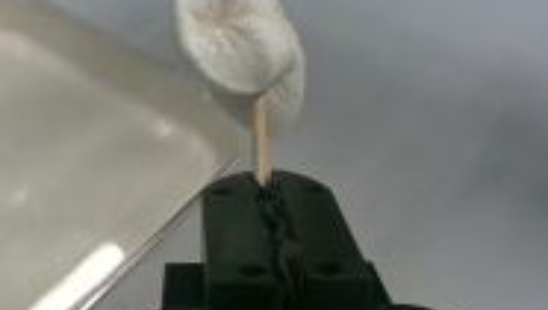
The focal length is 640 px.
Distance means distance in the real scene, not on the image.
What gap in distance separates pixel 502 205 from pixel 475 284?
54 mm

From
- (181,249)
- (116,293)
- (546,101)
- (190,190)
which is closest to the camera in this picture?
(116,293)

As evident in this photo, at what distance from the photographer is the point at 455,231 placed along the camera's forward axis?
268mm

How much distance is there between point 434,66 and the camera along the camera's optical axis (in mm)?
366

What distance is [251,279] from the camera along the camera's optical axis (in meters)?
0.08

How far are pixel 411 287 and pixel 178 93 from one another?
0.12m

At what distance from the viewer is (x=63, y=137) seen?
0.24 meters

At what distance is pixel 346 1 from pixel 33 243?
0.26m

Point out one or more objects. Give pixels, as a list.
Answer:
- thin wooden skewer (260,140)

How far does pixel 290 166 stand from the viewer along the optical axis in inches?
10.71

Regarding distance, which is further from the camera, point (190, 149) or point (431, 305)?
point (190, 149)

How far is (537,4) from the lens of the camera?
1.524 feet

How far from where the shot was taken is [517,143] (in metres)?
0.33

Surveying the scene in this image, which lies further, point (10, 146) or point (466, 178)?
point (466, 178)

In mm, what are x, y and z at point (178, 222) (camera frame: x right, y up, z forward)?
(-35, -24, 225)

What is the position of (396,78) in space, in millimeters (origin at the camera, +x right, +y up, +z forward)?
(62, 39, 345)

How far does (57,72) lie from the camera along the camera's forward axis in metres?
0.27

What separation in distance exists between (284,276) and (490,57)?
1.124ft
